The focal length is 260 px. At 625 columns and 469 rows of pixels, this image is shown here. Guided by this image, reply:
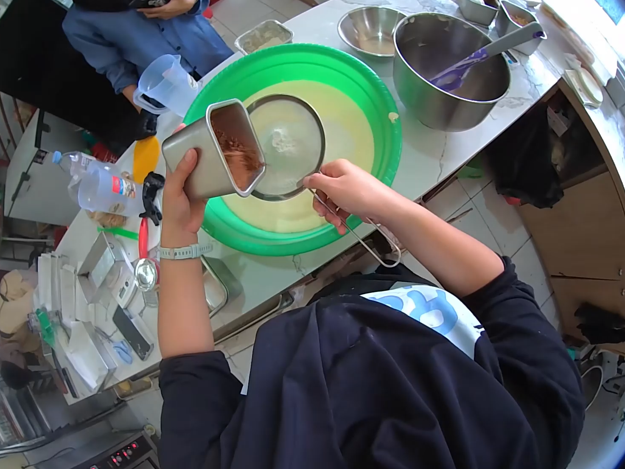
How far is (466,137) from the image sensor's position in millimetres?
450

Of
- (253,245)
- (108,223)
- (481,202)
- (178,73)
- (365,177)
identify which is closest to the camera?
(365,177)

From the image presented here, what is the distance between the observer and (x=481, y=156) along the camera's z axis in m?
0.957

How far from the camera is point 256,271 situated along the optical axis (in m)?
0.512

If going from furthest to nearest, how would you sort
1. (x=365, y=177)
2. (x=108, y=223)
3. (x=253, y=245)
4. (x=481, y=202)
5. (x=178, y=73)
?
(x=481, y=202) > (x=108, y=223) > (x=178, y=73) > (x=253, y=245) > (x=365, y=177)

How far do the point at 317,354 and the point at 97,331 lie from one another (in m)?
0.815

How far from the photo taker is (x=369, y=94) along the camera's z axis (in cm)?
38.3

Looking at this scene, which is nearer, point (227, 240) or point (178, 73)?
point (227, 240)

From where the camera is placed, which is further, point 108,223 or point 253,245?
point 108,223

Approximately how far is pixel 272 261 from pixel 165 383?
1.002ft

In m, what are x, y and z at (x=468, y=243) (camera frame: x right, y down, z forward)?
(0.188, 0.011, 0.274)

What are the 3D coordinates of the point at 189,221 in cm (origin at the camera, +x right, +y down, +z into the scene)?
(-16.4, -1.7, 32.2)

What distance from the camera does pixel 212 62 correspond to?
63.3 cm

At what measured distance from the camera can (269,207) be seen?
17.78 inches

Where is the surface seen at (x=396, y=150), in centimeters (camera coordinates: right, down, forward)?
(12.4, -12.0, 35.2)

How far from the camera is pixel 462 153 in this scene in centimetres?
45.5

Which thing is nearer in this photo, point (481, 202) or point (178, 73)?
point (178, 73)

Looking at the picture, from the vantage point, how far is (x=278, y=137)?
430 mm

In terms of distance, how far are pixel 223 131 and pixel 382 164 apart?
0.796 ft

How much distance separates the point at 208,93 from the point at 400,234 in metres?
0.419

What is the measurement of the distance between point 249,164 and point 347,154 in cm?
16.9

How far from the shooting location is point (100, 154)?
1.310m

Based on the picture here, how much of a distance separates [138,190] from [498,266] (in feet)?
2.441
